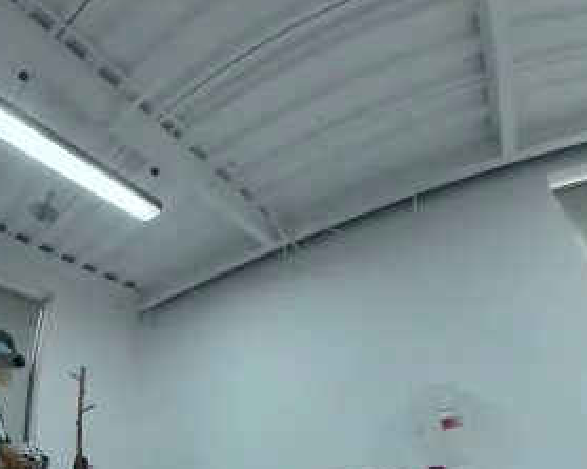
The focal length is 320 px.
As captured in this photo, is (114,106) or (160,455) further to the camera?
(160,455)

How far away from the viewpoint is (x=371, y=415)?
1692 millimetres

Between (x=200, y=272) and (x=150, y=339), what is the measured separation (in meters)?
1.040

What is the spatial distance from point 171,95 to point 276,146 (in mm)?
689

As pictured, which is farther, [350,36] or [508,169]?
[508,169]

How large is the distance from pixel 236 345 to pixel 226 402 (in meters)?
0.468

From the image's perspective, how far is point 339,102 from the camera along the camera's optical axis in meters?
1.880

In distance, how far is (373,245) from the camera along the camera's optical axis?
2322mm

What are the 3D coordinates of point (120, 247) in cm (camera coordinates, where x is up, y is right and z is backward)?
(-6.1, -156.7, -292.3)

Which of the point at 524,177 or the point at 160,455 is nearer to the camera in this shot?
the point at 524,177

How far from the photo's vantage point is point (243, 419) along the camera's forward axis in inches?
86.37

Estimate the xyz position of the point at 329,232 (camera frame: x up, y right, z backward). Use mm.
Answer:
(22, 283, -2623)

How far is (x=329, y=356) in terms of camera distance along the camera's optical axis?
2.060 m

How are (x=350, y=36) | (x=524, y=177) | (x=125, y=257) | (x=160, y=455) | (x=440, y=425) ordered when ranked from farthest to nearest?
1. (x=125, y=257)
2. (x=160, y=455)
3. (x=524, y=177)
4. (x=350, y=36)
5. (x=440, y=425)

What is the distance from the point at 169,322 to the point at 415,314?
8.196 ft

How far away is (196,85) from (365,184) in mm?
1301

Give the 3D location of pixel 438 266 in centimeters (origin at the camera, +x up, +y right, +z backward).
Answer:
(-18.1, 94.3, -195.7)

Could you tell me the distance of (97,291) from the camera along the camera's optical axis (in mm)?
3160

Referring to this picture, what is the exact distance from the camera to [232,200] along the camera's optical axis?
234.6 centimetres

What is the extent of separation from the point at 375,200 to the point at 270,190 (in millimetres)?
772

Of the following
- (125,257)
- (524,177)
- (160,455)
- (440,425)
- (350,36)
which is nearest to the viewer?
(440,425)

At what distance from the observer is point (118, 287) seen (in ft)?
11.052

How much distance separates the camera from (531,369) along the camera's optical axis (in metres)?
1.317
